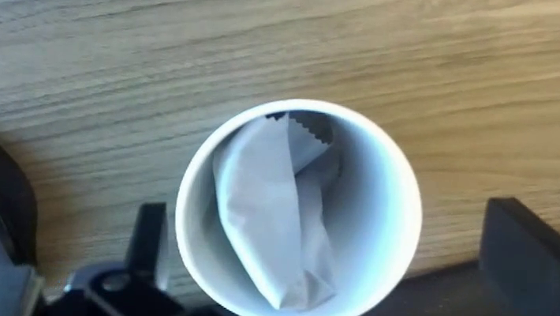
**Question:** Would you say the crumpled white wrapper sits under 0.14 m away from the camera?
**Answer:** No.

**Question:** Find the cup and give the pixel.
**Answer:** (382,219)

